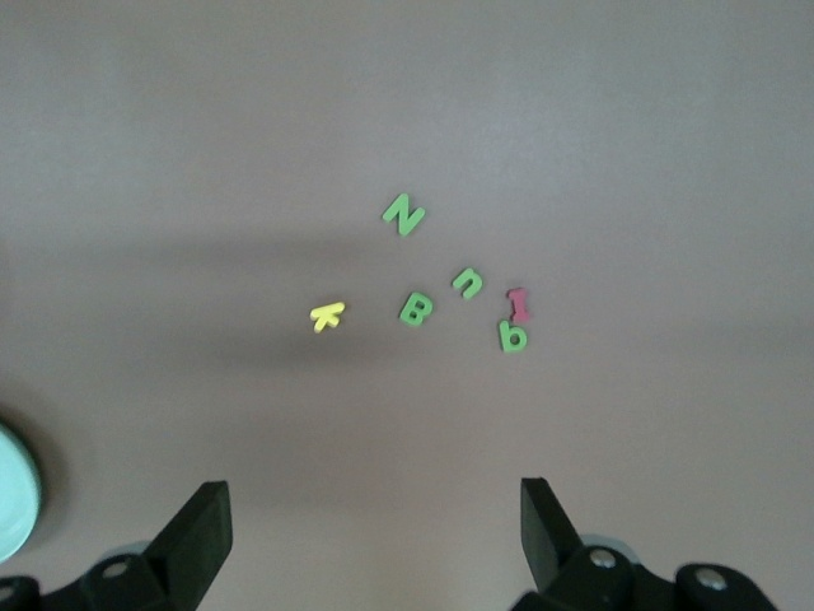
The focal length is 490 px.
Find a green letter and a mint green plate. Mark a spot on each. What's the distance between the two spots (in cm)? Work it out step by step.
Green letter: pixel (416, 308), depth ≈ 48.9 cm
Mint green plate: pixel (20, 490), depth ≈ 53.4 cm
Gap in the image plane ≈ 47.6 cm
Depth gap = 53.4 - 48.9 = 4.5 cm
Straight-line distance = sqrt(gap in the image plane^2 + depth gap^2) = sqrt(47.6^2 + 4.5^2) = 47.8 cm
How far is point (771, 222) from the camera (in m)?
0.47
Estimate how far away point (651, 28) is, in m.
0.43
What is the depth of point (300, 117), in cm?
45.2
